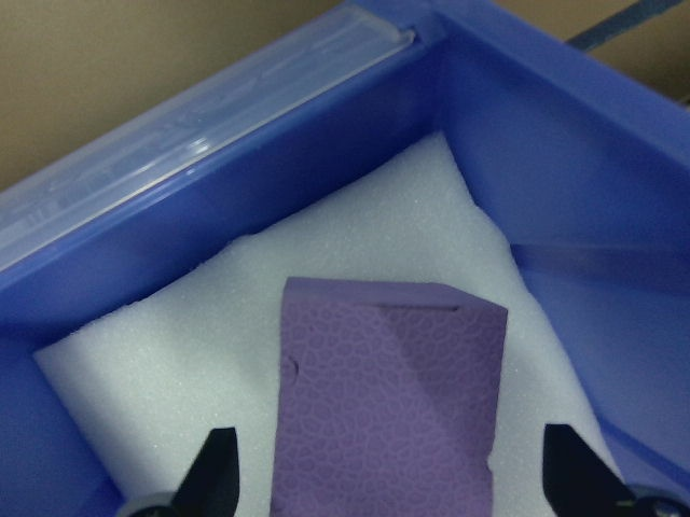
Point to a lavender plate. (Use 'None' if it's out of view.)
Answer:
None
Point to the purple foam block. (Use 'None' if it's out of view.)
Answer:
x=383, y=397
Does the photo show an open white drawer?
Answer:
No.
Which one is more distant from the lens: the surface at x=40, y=108 or the surface at x=161, y=266?
Answer:
The surface at x=40, y=108, I'd say.
